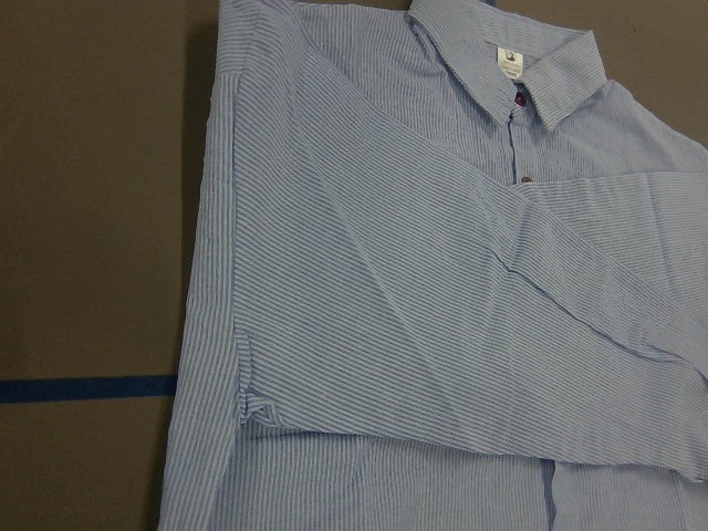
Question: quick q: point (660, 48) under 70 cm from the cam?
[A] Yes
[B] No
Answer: A

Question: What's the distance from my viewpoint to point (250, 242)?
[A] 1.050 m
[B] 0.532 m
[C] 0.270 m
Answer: C

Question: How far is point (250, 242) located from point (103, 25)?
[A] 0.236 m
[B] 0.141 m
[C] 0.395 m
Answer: B

